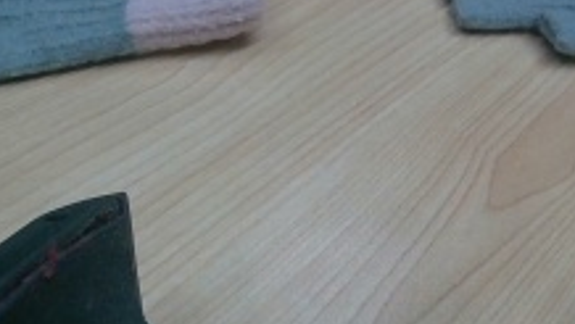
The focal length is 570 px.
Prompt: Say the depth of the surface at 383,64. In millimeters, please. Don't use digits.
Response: two hundred twenty-eight millimetres

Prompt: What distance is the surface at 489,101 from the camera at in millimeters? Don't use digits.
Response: two hundred seven millimetres

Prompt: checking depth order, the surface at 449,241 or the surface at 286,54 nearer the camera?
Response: the surface at 449,241

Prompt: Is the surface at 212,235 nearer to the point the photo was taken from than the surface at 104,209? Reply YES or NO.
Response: NO

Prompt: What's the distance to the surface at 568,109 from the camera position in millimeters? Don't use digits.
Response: two hundred one millimetres

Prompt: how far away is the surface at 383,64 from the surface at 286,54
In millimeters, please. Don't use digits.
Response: forty millimetres

